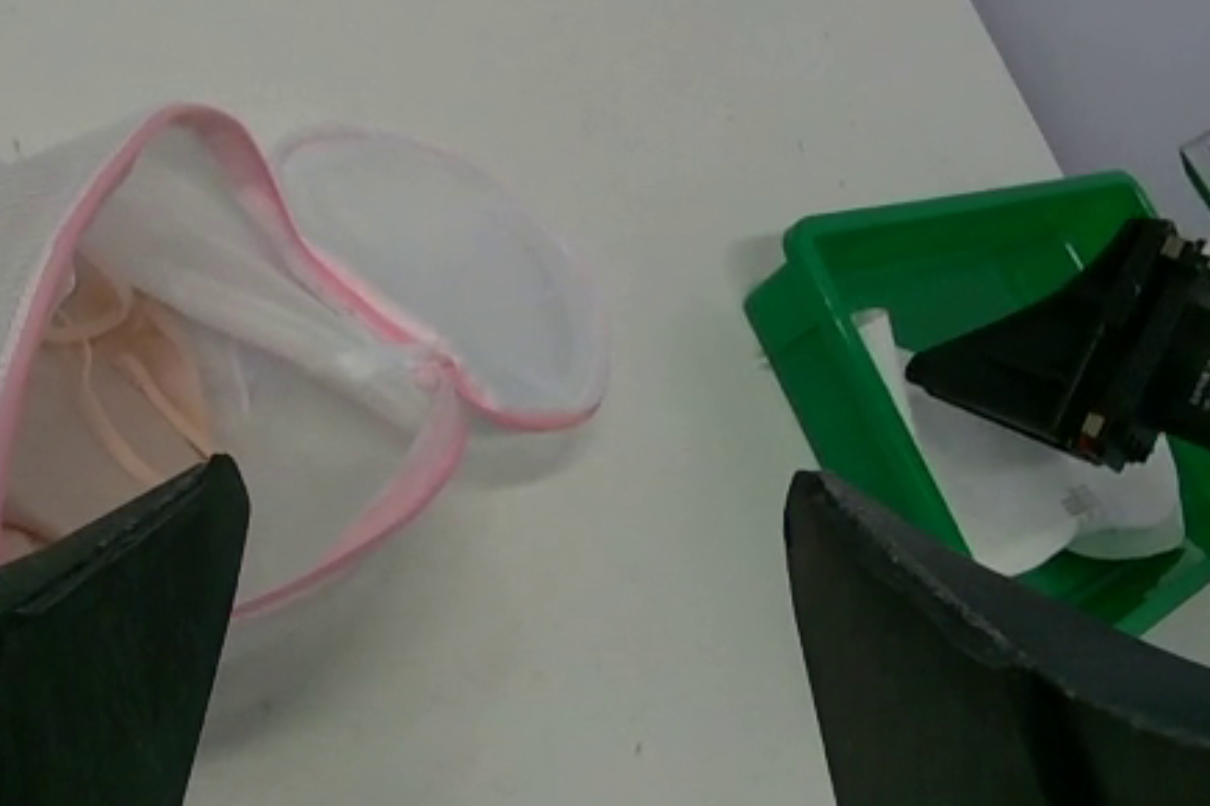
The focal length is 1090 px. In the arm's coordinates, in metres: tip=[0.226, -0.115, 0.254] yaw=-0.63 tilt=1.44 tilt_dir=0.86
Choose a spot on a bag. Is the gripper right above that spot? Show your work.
Bag: at (9, 344)
Where the gripper would land: (132, 766)
Error right in the picture ≈ -0.066 m
Error up in the picture ≈ 0.052 m
Picture right, in the arm's axes = (cos(yaw), sin(yaw)) = (cos(-0.63), sin(-0.63)) = (0.808, -0.589)
Picture up, in the arm's axes = (-sin(yaw), cos(yaw)) = (0.589, 0.808)
Move = error right × picture right + error up × picture up = -0.066 × (0.808, -0.589) + 0.052 × (0.589, 0.808) = (-0.023, 0.081) m
Goal = tip + move = (0.226, -0.115) + (-0.023, 0.081) = (0.203, -0.034) m
Distance to move = √((-0.023)² + 0.081²) = 0.084 m
Lined up (within 0.02 m)? 0.084 ≥ 0.02, so no
